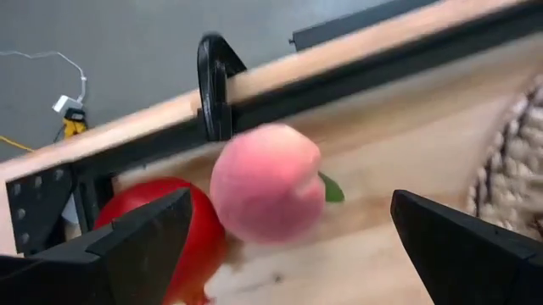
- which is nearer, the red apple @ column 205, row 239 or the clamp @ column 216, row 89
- The red apple.
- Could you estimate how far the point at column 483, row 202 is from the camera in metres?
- About 0.177 m.
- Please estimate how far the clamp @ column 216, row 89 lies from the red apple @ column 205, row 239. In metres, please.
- About 0.097 m.
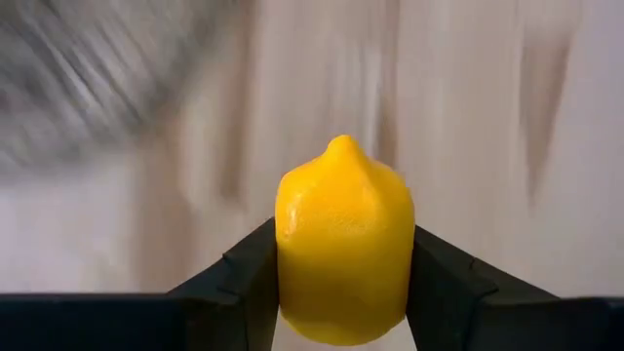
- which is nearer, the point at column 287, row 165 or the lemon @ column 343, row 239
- The lemon @ column 343, row 239.
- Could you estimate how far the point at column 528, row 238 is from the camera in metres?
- About 0.226 m.
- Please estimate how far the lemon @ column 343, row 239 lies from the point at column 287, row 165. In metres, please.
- About 0.161 m.
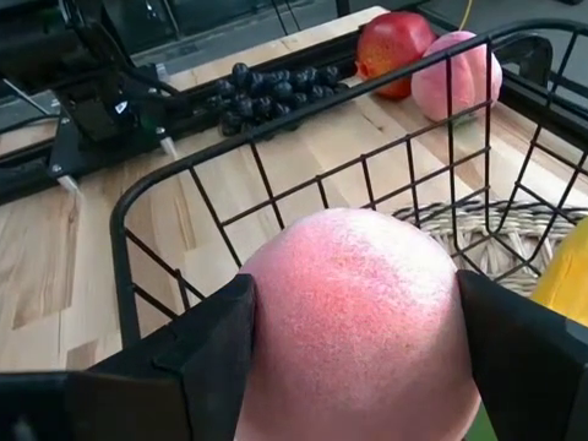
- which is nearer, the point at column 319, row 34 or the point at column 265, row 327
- The point at column 265, row 327.
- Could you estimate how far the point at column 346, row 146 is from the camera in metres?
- About 0.359 m.
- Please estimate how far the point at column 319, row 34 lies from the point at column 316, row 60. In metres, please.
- About 0.093 m.
